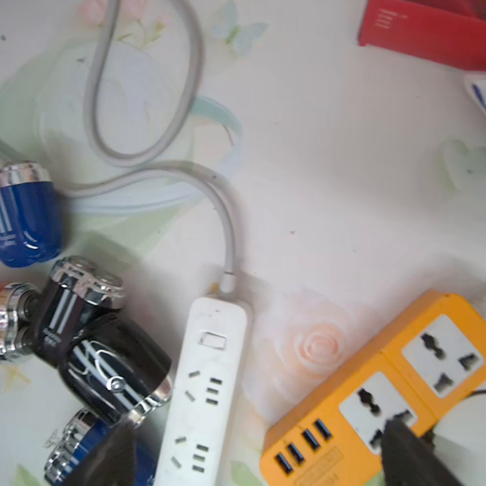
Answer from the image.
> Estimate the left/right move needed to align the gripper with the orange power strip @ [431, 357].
right: 10 centimeters
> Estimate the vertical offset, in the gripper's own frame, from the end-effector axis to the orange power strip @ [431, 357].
down: 6 centimeters
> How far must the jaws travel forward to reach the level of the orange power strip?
approx. 9 centimeters
